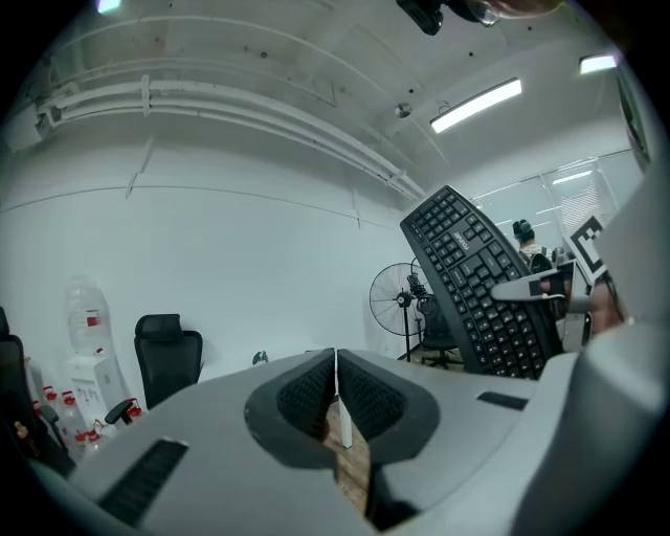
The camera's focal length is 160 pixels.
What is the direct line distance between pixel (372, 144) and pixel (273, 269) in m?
2.22 m.
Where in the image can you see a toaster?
I don't see the toaster anywhere in the frame.
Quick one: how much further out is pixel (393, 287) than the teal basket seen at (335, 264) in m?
I can't find the teal basket in this picture.
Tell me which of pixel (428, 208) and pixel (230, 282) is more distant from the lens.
Pixel (230, 282).
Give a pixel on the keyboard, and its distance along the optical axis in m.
(477, 282), 0.21 m
